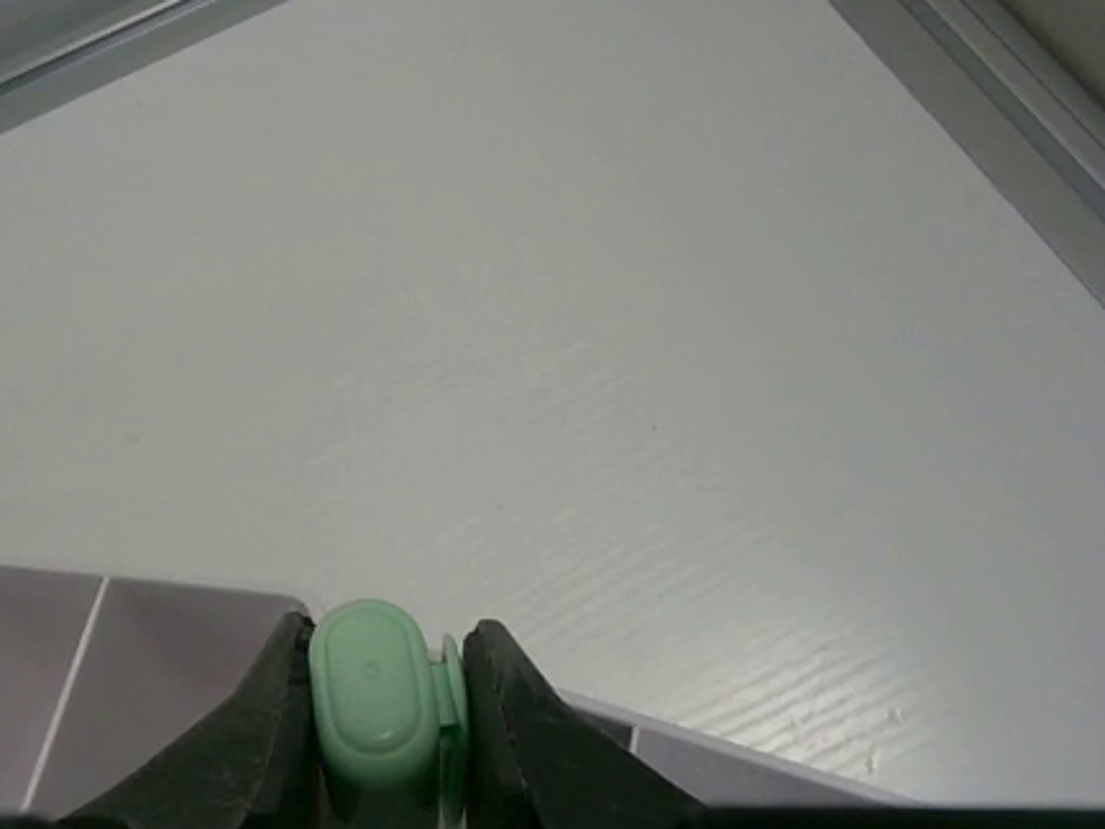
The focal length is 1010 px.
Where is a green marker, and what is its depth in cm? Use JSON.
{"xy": [392, 722], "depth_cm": 10.8}
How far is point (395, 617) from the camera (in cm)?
11.7
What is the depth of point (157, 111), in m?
0.369
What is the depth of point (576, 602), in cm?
28.7
